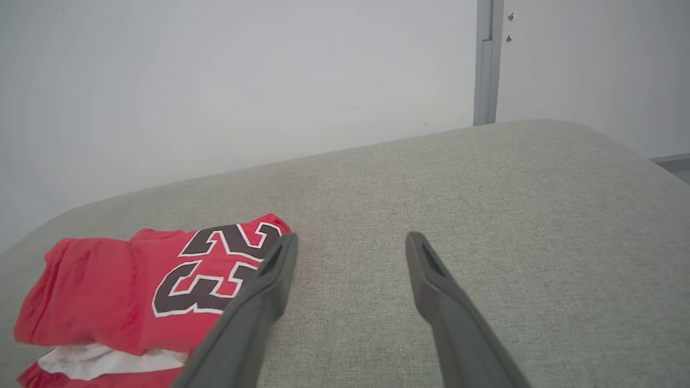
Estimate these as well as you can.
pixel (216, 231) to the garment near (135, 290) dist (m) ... 0.078
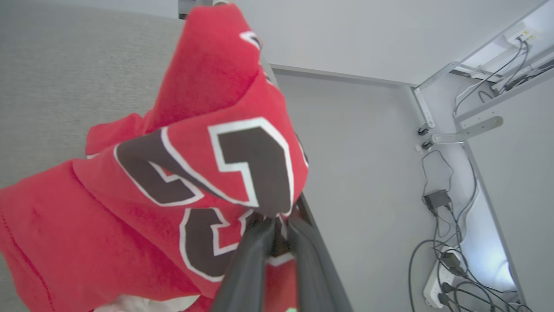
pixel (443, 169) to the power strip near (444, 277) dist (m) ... 0.814
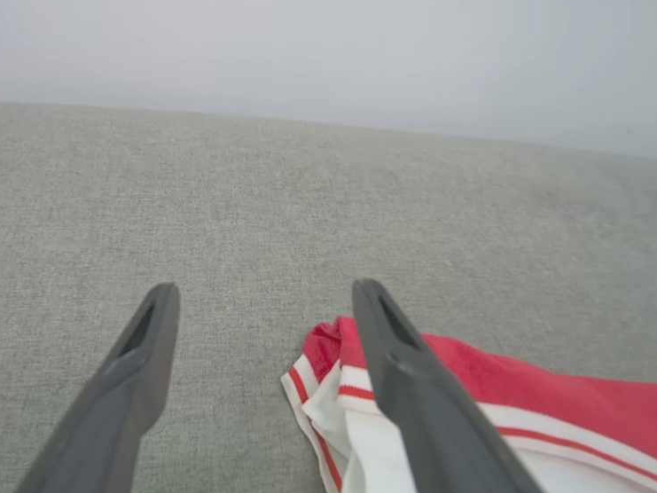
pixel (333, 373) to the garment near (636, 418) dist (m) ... 0.135
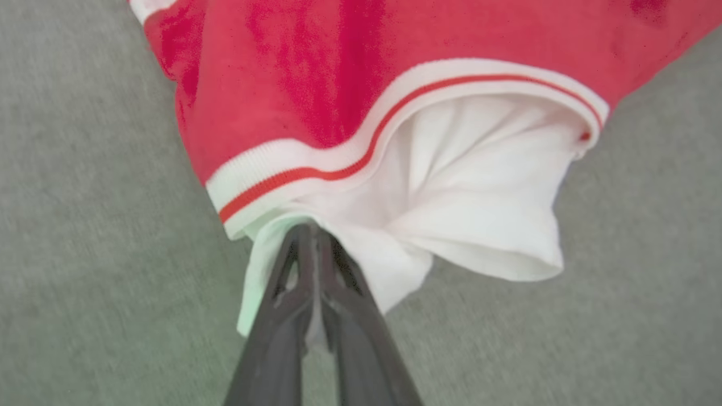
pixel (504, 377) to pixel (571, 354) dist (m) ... 0.028
